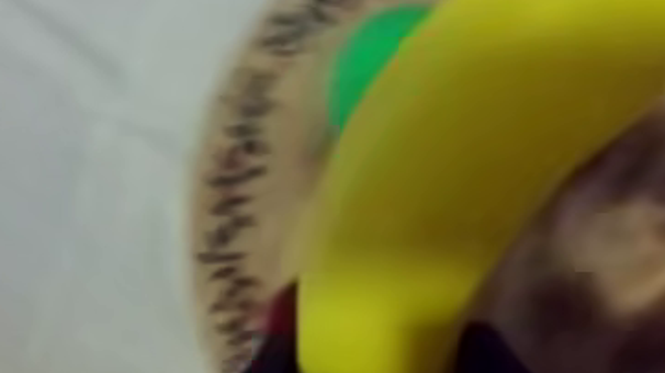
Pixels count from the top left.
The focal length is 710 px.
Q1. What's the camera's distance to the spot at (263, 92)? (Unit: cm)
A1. ~31.9cm.

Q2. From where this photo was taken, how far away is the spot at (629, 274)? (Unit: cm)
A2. ~27.6cm.

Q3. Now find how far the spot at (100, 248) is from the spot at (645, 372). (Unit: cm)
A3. ~28.4cm.

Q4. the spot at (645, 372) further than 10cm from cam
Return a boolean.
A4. True

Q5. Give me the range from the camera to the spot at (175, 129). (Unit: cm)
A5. ~35.0cm.

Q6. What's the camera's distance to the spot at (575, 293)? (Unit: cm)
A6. ~28.5cm.

